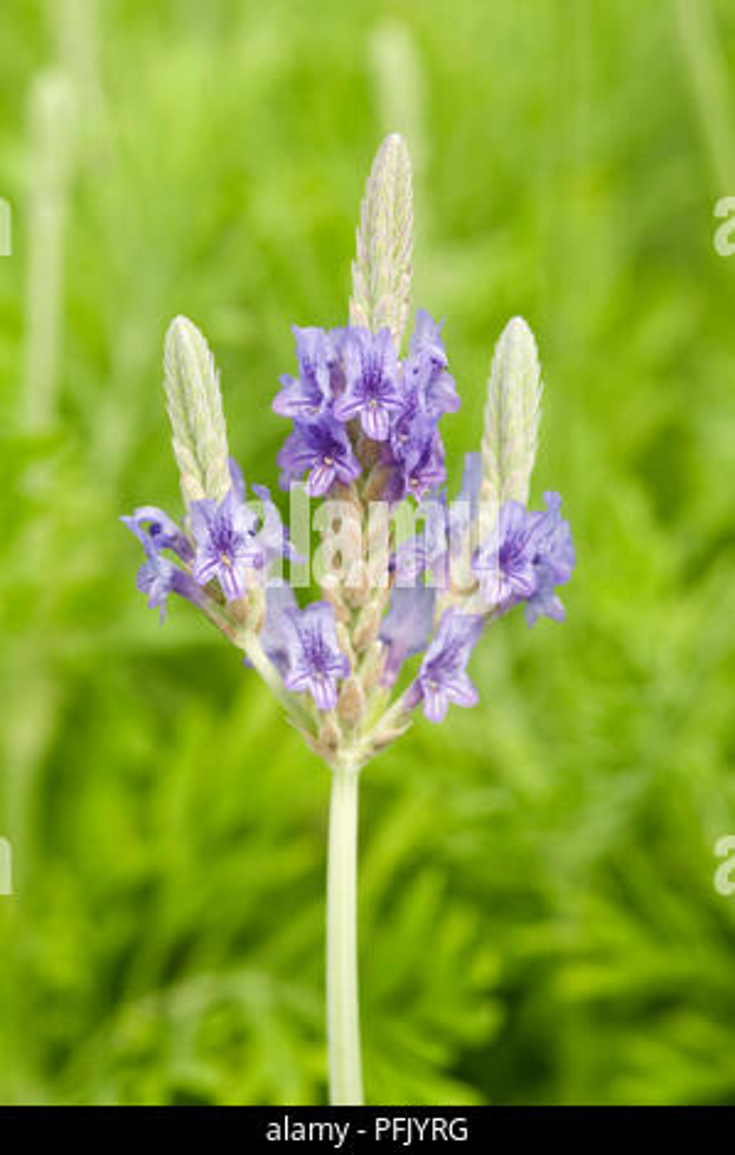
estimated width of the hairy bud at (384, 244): 0.005m
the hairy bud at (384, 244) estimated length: 0.018m
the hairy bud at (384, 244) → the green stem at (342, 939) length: 0.065m
